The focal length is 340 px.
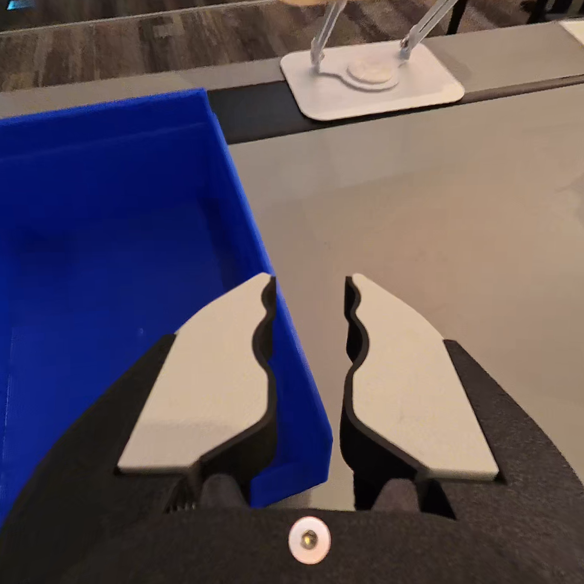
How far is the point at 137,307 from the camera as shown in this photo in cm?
29.6

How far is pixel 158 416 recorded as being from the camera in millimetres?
73

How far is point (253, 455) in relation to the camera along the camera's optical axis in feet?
0.23

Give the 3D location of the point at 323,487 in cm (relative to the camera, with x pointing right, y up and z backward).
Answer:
(2.2, -12.9, -22.4)

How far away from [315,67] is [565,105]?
1.107 feet

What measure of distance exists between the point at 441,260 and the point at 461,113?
24.5cm

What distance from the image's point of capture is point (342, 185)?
372 millimetres

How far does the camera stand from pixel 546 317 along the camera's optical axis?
282 mm

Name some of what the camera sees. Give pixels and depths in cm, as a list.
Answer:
- grey bench [480, 243]: 32.5 cm
- blue bin [81, 226]: 34.4 cm

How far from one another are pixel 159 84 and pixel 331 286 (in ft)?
1.26

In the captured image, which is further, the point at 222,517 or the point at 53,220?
the point at 53,220

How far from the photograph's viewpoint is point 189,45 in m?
2.04

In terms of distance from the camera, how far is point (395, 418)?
7.0 cm

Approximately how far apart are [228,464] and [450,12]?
2950mm

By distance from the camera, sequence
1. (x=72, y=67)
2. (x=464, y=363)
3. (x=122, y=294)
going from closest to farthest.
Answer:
(x=464, y=363)
(x=122, y=294)
(x=72, y=67)

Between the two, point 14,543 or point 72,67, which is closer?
point 14,543

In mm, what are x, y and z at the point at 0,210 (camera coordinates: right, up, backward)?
(-243, 68, -308)

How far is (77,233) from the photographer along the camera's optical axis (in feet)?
1.12
